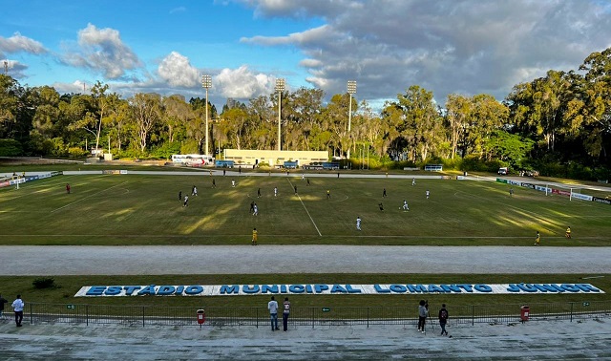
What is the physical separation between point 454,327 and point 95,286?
19051 millimetres

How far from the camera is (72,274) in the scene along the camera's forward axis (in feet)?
85.0

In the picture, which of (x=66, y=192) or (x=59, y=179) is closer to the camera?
(x=66, y=192)

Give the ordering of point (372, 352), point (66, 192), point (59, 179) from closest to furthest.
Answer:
point (372, 352)
point (66, 192)
point (59, 179)

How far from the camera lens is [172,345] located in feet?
54.3

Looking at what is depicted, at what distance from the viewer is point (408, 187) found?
74.8 metres

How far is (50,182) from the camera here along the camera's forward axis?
70000 mm

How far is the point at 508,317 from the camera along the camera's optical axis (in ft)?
66.2

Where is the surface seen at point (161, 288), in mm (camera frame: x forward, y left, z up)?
(23531, 7950, -5995)

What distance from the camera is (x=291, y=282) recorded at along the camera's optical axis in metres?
25.2

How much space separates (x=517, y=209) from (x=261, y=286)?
138ft

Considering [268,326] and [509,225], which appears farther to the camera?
[509,225]

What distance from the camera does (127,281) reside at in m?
24.9

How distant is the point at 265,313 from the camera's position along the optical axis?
802 inches

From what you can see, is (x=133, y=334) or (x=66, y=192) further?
(x=66, y=192)

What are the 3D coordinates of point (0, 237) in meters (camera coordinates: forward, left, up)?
(35.28, 25.30, -4.71)

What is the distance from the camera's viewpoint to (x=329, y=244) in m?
34.7

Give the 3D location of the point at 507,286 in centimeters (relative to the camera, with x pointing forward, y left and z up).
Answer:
(2509, -1191, -628)

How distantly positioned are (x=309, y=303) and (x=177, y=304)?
679 cm

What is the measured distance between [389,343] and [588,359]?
7.39 m

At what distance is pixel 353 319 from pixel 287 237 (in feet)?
58.8

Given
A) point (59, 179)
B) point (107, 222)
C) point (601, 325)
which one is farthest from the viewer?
point (59, 179)

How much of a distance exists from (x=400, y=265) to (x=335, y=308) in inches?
376
